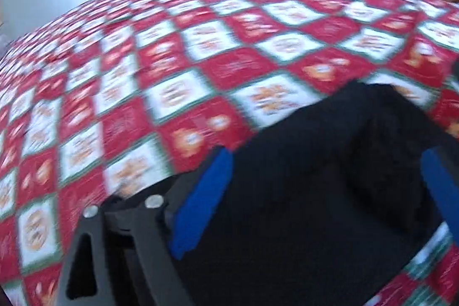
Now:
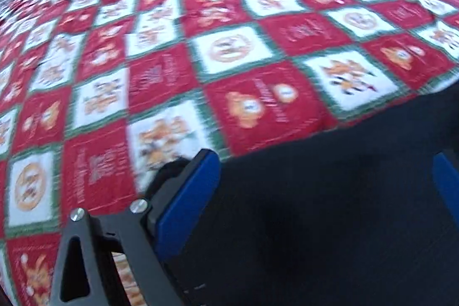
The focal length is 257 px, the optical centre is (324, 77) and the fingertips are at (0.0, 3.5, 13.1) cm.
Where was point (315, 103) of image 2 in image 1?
[241, 127]
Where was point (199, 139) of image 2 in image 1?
[156, 171]
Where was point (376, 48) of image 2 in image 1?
[298, 68]
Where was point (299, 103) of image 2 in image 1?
[228, 130]
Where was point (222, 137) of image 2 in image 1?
[172, 166]
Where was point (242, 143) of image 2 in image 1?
[187, 168]
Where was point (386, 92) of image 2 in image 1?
[303, 105]
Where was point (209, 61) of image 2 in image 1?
[160, 107]
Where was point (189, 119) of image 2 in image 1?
[148, 156]
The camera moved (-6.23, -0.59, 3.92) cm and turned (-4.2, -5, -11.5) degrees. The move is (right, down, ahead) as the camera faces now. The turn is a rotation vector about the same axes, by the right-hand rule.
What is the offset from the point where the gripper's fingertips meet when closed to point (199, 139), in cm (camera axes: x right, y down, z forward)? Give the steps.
In image 1: (156, 171)
Lens distortion: too large to triangulate
Depth by eye ≈ 18.5 cm
Right of the camera ≈ -10.1 cm
Down from the camera ≈ 5.0 cm
From the fingertips = (right, down, depth) − fingertips = (-10.1, 5.0, 18.5) − (0.0, 3.5, 13.1) = (-10.1, 1.5, 5.4) cm
If I closed now, would that point be between the fingertips? no
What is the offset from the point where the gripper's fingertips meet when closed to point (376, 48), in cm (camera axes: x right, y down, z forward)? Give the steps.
In image 1: (298, 68)
Lens distortion: small
Corrected for the turn = (298, 68) rotated by (4.2, 5, 11.5) degrees = (324, 46)
Shift in x = 324 − 376 = -52 px
Pixels from centre = 324 − 324 = 0 px
Depth = (focal length × move right − pixels from centre × move ahead) ÷ shift = (257 × (-6.23) − 0 × 3.92) ÷ (-52) = (-1601.11 − 0) ÷ (-52) = -1601.11 ÷ (-52) = 30.8 cm
Right of the camera = (x − centre x) × depth ÷ focal length = (376 − 324) × 30.8 ÷ 257 = 6.2 cm
Down from the camera = (y − centre y) × depth ÷ focal length = (48 − 77) × 30.8 ÷ 257 = -3.5 cm
From the fingertips = (right, down, depth) − fingertips = (6.2, -3.5, 30.8) − (0.0, 3.5, 13.1) = (6.2, -7.0, 17.7) cm
If I closed now, would that point be between the fingertips? no
